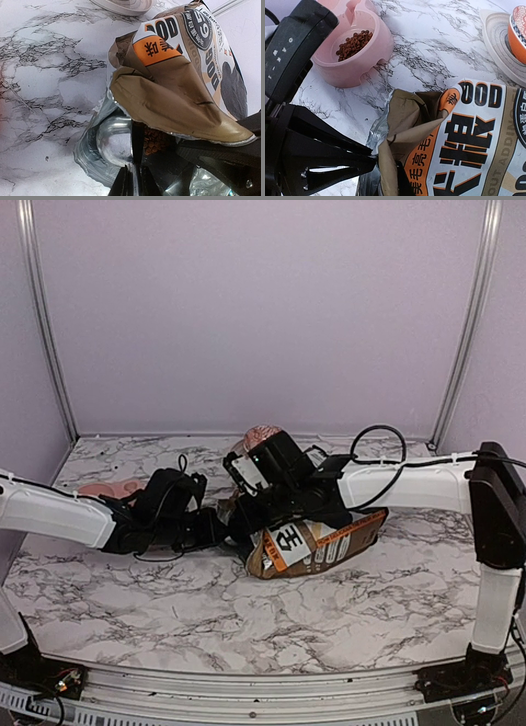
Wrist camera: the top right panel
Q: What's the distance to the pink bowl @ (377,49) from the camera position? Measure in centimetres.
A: 21.0
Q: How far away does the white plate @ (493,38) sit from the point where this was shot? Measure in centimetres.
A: 21.1
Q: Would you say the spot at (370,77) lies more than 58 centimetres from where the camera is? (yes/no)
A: no
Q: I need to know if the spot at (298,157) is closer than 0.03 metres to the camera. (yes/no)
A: no
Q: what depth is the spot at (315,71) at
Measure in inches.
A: 10.5
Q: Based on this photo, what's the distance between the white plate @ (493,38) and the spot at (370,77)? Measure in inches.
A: 9.9
